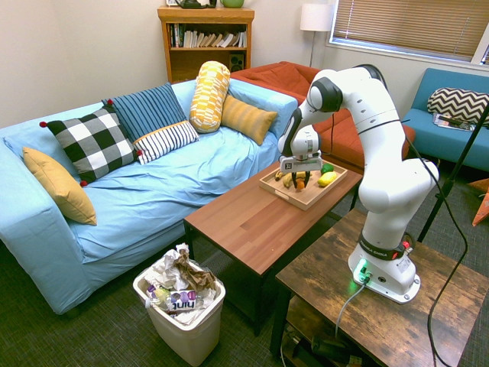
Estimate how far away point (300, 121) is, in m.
1.11
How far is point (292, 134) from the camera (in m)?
1.18
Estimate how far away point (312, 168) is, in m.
1.43
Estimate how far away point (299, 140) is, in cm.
124.2
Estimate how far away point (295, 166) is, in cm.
142.5
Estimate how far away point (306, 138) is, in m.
1.25
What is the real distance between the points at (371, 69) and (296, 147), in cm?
42.9
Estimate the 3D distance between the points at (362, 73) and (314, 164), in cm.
59.3
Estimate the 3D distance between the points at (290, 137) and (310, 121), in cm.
11.5
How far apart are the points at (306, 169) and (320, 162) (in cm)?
7.4
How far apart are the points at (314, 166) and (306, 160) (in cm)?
5.4
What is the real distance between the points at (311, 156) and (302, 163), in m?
0.06
